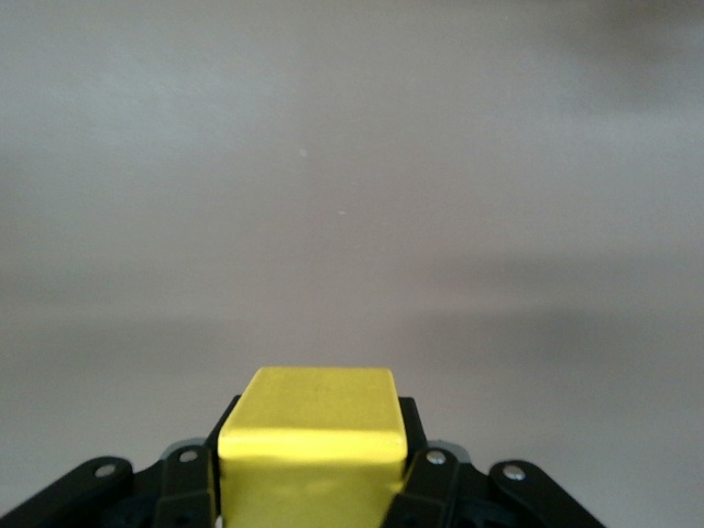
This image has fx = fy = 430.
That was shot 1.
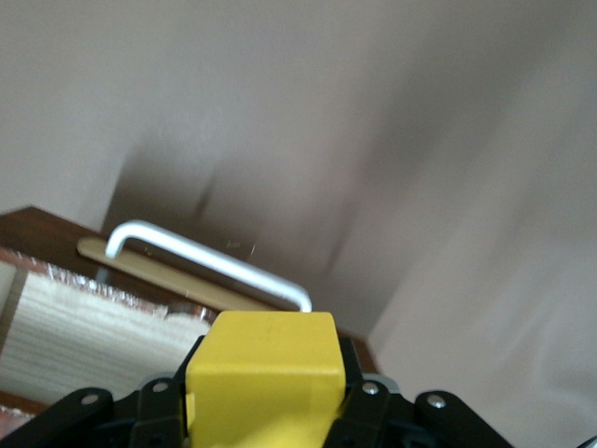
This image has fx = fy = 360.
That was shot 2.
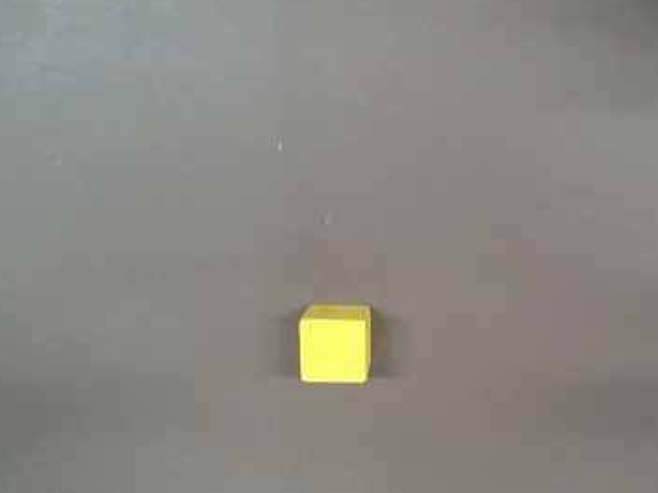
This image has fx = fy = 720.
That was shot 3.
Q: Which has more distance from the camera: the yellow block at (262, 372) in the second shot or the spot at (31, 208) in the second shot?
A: spot at (31, 208) in the second shot
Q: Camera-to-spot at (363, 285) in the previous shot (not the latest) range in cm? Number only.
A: 46.3
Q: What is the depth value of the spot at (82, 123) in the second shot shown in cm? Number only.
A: 38.9
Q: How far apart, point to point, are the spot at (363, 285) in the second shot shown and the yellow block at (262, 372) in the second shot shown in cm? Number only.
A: 36.1
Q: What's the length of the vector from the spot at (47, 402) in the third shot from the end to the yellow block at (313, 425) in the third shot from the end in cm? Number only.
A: 49.5
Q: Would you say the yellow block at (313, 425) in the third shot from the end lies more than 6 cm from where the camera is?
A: yes
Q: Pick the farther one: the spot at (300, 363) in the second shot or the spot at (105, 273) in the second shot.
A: spot at (105, 273) in the second shot
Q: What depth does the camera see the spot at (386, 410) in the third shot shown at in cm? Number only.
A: 59.7
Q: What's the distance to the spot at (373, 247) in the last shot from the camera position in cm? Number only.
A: 57.6
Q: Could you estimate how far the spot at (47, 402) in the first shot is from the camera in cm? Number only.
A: 47.5
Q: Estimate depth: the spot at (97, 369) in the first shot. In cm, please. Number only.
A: 46.5
